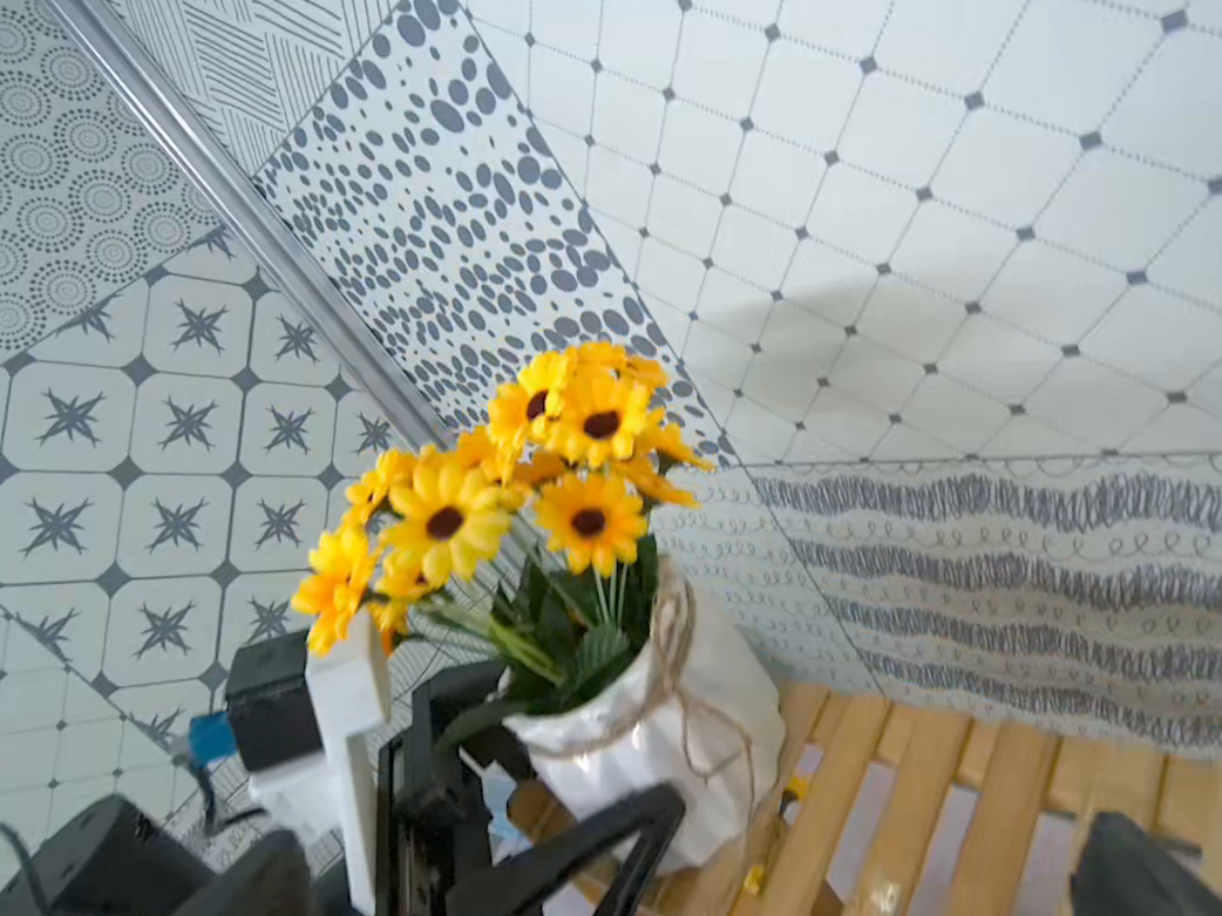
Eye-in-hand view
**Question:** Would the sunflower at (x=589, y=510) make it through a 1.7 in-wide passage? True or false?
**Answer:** true

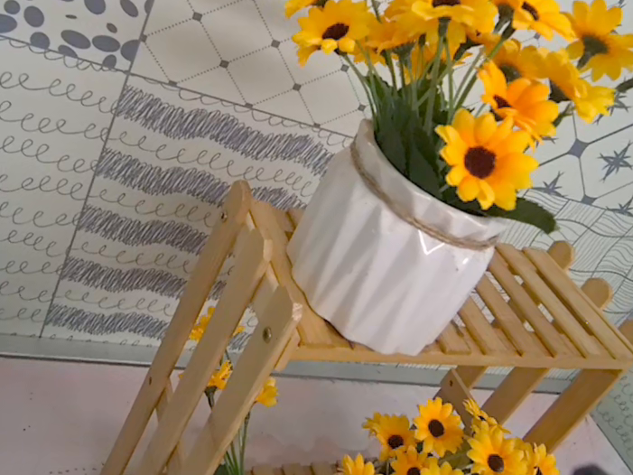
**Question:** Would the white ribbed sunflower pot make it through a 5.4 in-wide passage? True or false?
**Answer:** true

